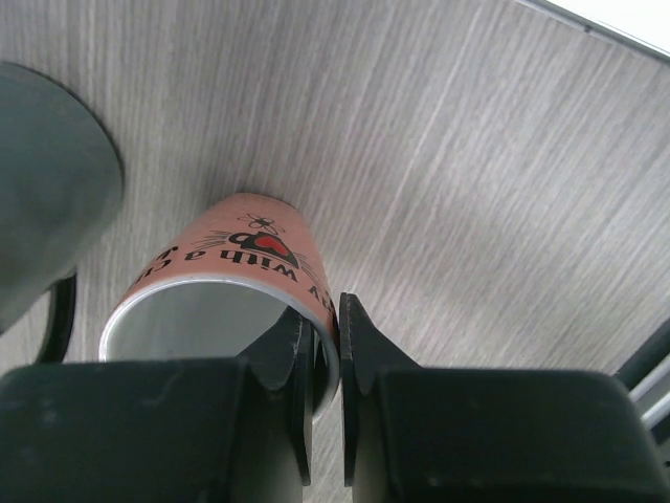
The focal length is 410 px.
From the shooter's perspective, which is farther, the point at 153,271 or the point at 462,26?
the point at 462,26

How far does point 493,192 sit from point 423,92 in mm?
53

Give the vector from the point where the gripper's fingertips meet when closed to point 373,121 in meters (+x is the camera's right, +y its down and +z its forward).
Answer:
(0.018, -0.071, 0.017)

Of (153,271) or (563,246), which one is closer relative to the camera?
(153,271)

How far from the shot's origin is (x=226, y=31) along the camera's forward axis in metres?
0.154

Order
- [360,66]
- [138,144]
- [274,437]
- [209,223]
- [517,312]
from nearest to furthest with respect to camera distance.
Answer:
[274,437], [209,223], [360,66], [138,144], [517,312]

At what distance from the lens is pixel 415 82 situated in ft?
0.519

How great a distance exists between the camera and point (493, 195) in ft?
0.587

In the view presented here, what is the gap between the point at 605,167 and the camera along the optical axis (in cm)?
17.0

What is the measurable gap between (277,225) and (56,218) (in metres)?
0.075

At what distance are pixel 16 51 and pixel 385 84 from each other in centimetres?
14.7

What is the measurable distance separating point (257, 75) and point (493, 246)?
0.128 m

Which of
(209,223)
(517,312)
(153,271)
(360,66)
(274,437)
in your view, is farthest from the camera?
(517,312)

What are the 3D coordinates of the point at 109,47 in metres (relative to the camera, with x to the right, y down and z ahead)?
(-0.089, -0.079, 0.159)

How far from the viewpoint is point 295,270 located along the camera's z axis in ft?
0.389

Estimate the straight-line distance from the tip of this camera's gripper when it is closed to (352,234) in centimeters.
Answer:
5.1

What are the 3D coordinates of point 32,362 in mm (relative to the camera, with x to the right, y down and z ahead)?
(-186, 68, 248)

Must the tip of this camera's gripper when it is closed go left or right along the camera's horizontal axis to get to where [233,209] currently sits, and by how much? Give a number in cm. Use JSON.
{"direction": "left", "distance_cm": 3.5}

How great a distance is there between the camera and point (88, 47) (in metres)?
0.159

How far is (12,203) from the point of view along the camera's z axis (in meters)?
0.120

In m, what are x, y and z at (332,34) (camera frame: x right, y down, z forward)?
(-0.002, -0.081, 0.152)

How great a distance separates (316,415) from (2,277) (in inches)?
3.89

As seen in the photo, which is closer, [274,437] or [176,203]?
[274,437]

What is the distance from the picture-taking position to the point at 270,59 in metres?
0.157

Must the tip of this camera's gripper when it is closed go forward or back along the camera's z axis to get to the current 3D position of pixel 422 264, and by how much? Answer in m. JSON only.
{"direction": "forward", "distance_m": 0.049}

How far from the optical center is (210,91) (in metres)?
0.165

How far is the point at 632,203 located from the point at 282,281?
0.529 feet
